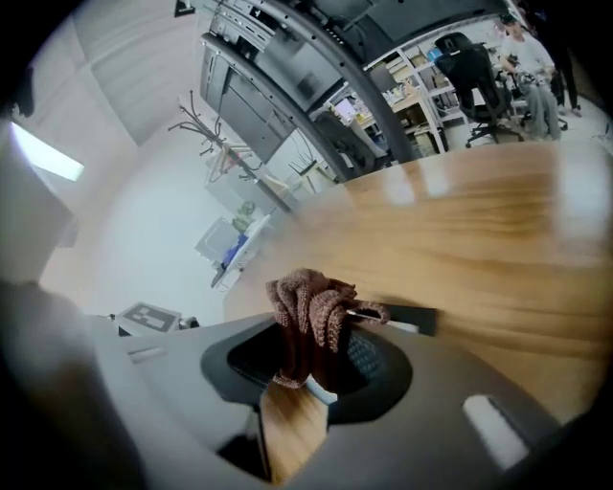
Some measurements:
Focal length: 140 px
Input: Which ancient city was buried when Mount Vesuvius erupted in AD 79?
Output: Pompeii was buried by that eruption.
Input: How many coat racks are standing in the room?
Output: Just one.
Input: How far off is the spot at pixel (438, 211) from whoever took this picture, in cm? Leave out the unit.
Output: 15.4
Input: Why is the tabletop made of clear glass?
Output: It isn't glass; it looks like wood.
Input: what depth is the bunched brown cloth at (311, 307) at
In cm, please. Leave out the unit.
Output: 8.2
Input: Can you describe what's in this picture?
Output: A wide, curved view from a gripper shows it holding a bunched brown fabric item by a wooden table, with an office or lab behind.
